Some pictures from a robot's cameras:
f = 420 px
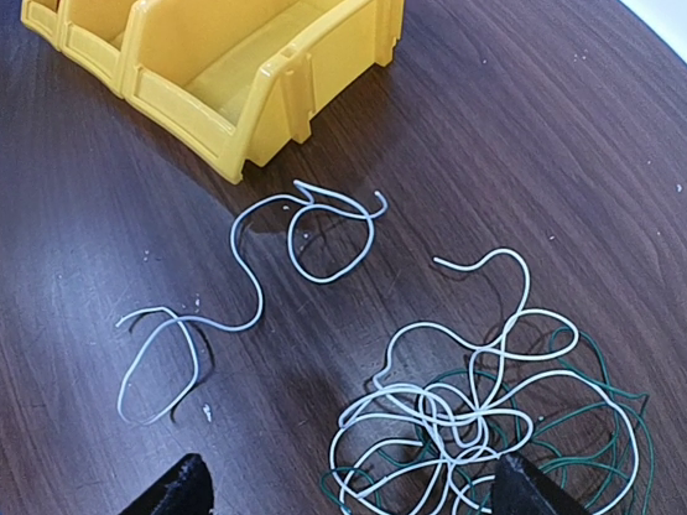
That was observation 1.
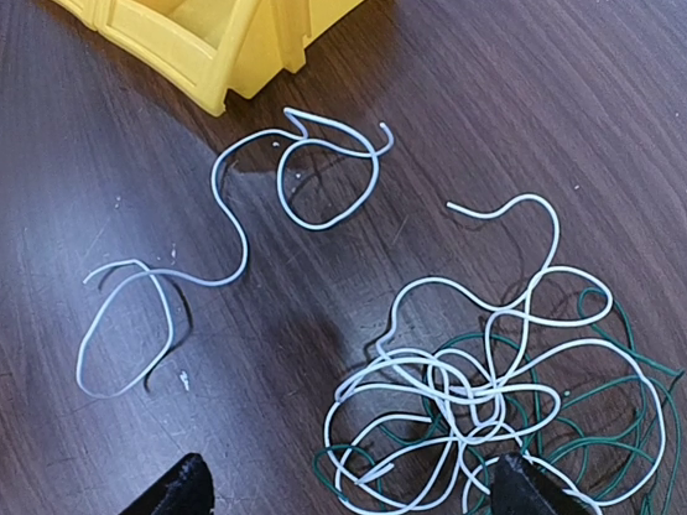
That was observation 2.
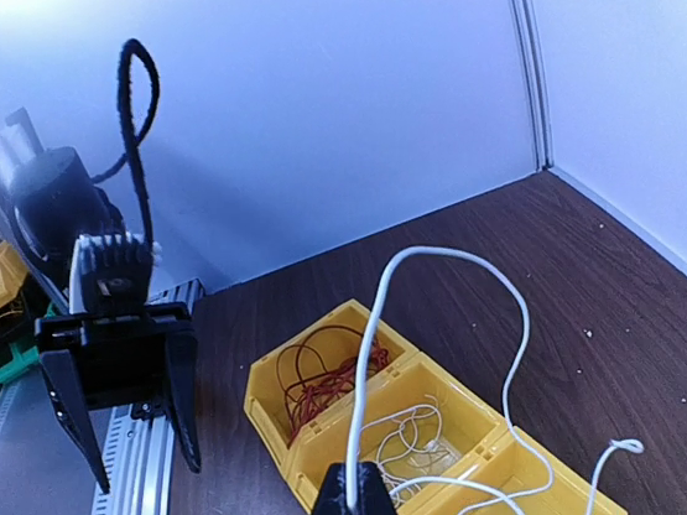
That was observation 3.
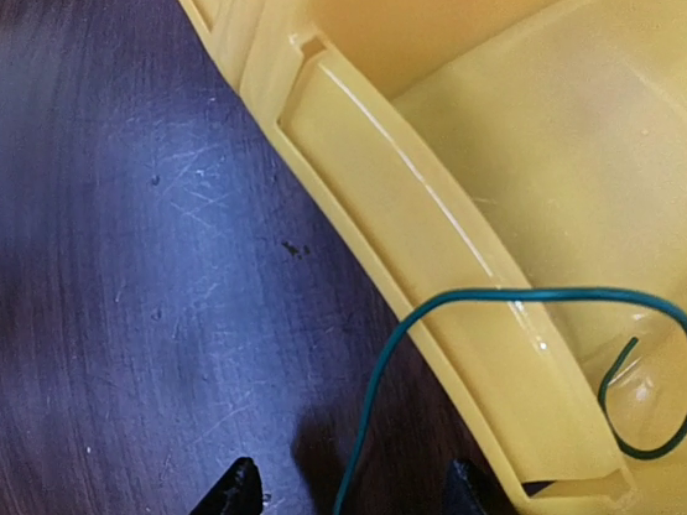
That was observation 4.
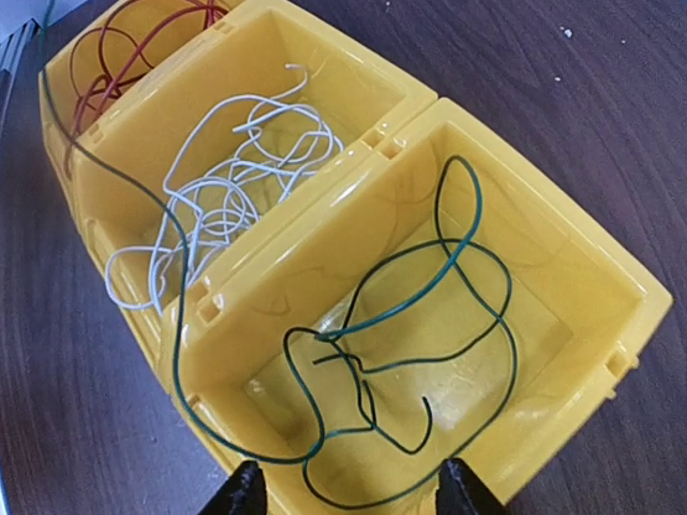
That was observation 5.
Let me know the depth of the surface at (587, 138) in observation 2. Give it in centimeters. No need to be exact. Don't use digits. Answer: Twenty-one centimetres
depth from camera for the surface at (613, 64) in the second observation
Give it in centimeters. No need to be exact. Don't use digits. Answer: Twenty-two centimetres
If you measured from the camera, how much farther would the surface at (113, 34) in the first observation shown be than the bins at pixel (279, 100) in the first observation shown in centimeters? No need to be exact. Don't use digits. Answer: Nine centimetres
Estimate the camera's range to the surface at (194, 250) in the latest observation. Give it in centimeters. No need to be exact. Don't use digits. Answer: Twenty-two centimetres
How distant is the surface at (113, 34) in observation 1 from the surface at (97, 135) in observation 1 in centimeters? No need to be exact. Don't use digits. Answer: Eleven centimetres
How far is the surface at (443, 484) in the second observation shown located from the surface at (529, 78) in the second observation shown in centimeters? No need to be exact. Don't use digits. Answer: Twenty-three centimetres
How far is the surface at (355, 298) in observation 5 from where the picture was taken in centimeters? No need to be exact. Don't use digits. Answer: Twenty-one centimetres
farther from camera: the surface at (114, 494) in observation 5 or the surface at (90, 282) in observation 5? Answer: The surface at (90, 282) in observation 5
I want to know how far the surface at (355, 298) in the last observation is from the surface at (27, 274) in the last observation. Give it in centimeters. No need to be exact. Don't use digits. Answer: Twenty-six centimetres
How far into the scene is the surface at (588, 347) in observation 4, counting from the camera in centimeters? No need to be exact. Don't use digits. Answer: Nine centimetres
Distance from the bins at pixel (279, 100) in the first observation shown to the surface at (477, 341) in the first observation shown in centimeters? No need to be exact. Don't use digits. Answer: Seventeen centimetres
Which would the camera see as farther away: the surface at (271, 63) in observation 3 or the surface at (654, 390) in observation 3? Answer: The surface at (271, 63) in observation 3
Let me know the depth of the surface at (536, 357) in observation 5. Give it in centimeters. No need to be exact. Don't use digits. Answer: Nineteen centimetres
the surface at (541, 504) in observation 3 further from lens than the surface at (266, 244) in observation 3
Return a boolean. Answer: False
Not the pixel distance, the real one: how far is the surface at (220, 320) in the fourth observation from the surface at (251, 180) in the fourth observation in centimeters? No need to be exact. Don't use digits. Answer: Four centimetres
